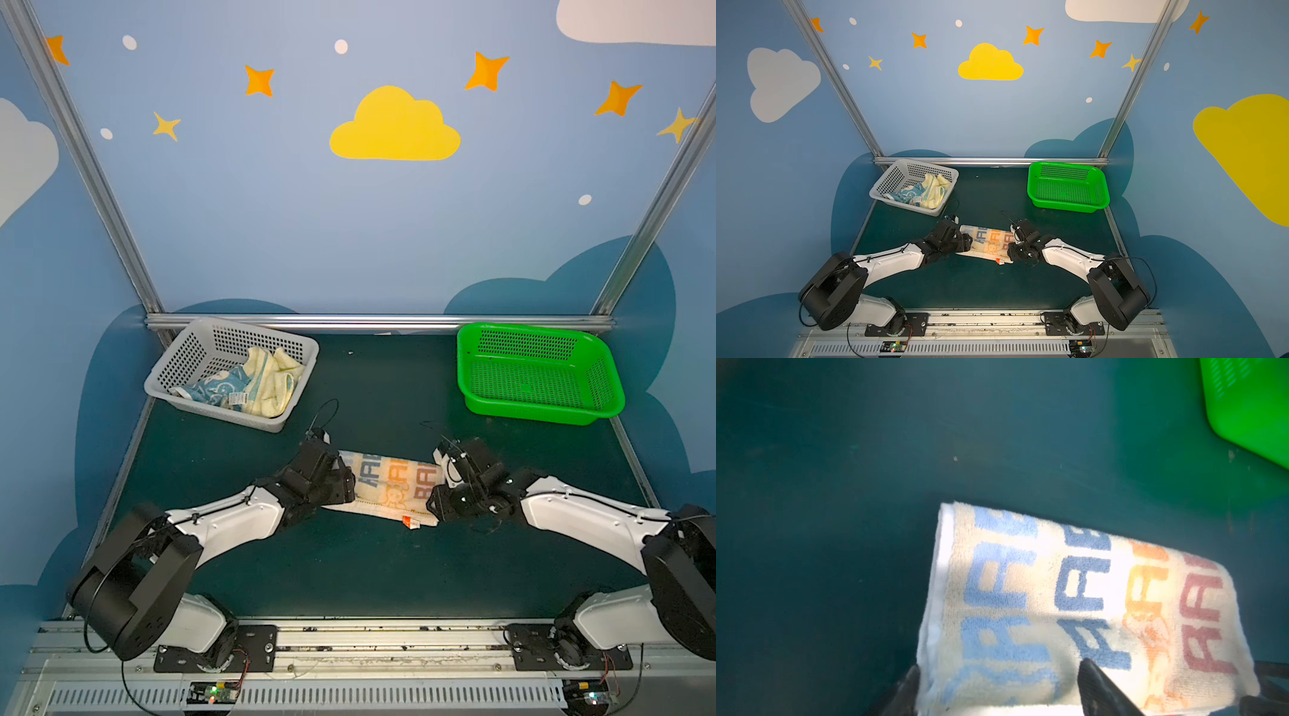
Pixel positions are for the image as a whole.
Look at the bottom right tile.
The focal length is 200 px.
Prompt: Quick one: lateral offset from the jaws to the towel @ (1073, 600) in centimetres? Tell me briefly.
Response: Around 4.9 centimetres right.

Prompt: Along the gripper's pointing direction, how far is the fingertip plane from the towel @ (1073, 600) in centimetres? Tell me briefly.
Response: 4.0 centimetres along the approach axis.

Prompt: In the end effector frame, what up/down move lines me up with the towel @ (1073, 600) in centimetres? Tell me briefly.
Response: Just 0.5 centimetres up.

